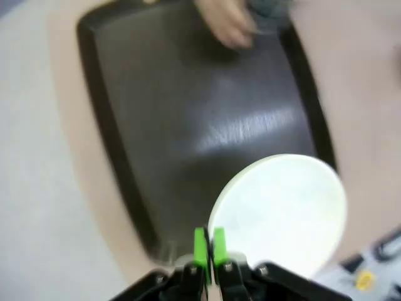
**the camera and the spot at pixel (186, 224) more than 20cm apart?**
Yes.

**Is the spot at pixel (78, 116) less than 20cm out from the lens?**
No.

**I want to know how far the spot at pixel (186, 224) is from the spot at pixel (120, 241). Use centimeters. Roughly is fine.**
About 10cm.

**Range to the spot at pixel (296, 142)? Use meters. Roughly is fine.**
About 0.29m.

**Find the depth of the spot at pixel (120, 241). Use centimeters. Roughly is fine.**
About 31cm.

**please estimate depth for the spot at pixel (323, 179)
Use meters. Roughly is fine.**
About 0.15m.

